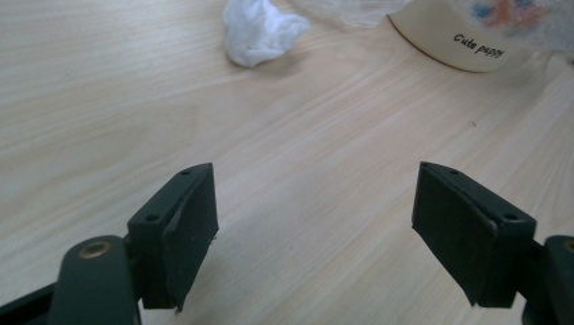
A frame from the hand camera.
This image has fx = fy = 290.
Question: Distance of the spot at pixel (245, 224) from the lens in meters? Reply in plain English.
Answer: About 0.138 m from the camera.

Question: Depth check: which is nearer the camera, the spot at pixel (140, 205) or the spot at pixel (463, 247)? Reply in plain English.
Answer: The spot at pixel (463, 247) is the nearer one.

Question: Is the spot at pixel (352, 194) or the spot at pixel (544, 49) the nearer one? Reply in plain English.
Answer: The spot at pixel (352, 194).

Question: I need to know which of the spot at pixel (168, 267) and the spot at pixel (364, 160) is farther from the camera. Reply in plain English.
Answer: It's the spot at pixel (364, 160).

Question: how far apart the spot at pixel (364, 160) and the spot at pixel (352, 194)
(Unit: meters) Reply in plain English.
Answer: About 0.026 m apart.

